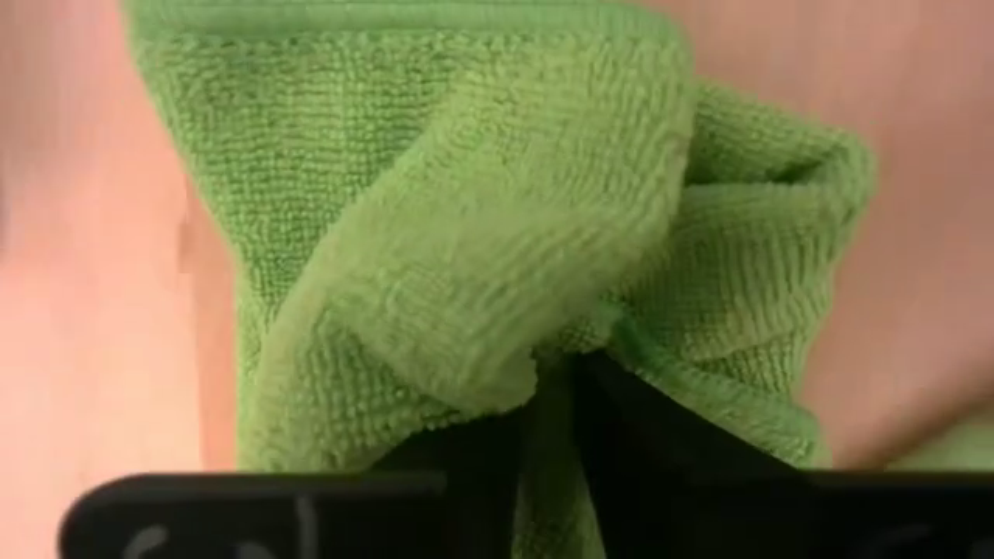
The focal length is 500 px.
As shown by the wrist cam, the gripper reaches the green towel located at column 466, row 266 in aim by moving up.
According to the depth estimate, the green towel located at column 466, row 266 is 7.7 cm from the camera.
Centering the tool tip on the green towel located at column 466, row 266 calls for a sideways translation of 1.5 cm left.
